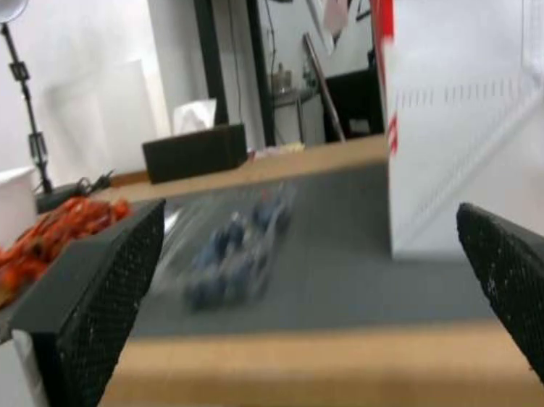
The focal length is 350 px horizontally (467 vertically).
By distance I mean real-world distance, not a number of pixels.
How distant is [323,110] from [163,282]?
7.901 ft

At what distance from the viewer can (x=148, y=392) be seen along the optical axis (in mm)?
241

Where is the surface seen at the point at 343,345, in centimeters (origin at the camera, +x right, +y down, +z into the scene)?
(4.5, 6.6, 21.8)

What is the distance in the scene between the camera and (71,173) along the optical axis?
104.2 centimetres

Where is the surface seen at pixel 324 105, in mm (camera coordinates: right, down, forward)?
(392, -550, 2609)

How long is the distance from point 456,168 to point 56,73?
1.066 m

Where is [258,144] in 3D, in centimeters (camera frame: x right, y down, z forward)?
(-5.7, -18.9, 150.4)

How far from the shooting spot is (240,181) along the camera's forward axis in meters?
0.676

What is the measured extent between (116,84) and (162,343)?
78.6 cm

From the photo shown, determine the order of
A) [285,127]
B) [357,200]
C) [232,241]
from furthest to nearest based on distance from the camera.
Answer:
[285,127]
[357,200]
[232,241]

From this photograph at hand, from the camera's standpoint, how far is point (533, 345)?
0.084m

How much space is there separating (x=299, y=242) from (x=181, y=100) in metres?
0.748

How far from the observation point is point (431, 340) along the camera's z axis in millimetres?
205

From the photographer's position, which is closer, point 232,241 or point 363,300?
point 363,300

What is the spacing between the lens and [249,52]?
1.458 m

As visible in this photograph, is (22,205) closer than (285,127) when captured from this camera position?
Yes

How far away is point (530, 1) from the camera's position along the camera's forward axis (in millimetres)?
216

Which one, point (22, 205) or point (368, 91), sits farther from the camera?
point (368, 91)

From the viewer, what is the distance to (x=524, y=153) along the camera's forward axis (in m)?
0.235

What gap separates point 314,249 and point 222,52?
952 mm

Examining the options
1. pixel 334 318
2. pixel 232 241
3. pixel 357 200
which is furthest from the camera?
pixel 357 200

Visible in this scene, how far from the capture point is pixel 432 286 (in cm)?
24.8

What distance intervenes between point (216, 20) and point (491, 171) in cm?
105.0
